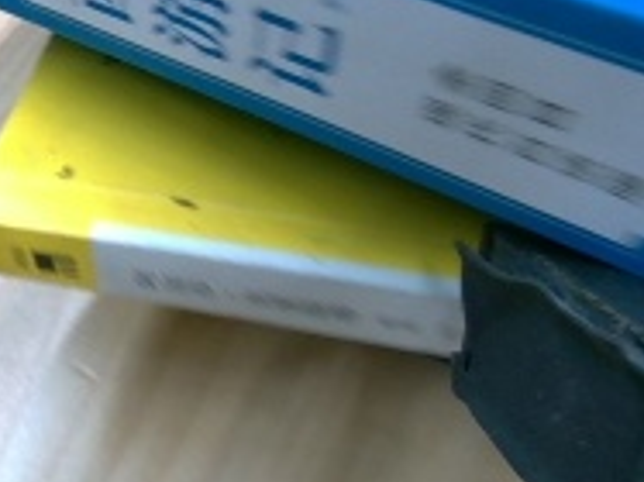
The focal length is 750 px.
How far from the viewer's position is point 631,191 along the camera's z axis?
0.091 m

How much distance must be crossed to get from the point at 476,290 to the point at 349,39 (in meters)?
0.033

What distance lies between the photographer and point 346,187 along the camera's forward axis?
117 mm

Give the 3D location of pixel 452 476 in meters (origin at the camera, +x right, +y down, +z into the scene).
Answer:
(0.024, 0.045, 0.148)

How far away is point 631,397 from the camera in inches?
3.12

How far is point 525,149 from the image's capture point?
0.302ft

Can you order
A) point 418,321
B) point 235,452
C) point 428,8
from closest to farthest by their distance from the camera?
1. point 428,8
2. point 418,321
3. point 235,452

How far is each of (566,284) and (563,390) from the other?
1.2cm

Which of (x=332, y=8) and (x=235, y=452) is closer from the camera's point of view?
(x=332, y=8)

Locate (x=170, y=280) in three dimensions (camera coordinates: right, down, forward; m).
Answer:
(-0.023, 0.006, 0.111)

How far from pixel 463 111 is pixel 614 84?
0.015m

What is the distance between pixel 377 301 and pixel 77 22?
0.187 feet

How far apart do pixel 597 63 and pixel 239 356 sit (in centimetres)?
9.7

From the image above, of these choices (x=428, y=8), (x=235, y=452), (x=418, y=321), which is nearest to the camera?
(x=428, y=8)

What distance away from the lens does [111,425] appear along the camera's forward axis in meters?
0.147

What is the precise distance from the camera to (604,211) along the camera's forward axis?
0.086m

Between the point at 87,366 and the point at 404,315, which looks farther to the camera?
the point at 87,366

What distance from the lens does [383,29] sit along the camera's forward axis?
0.288 feet

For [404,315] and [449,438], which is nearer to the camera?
[404,315]

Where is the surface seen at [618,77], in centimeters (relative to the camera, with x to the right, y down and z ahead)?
(2.8, -1.6, 8.3)

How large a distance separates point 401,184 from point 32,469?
0.297 feet

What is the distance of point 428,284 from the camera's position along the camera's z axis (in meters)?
0.100

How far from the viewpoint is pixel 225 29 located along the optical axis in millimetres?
95
